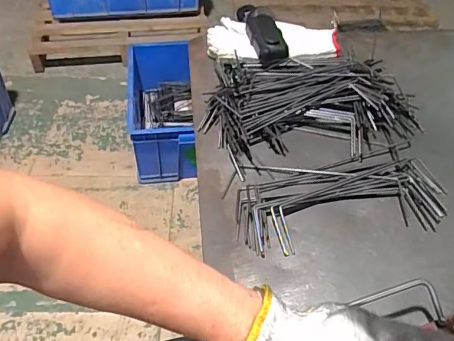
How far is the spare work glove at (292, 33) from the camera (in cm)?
73.6
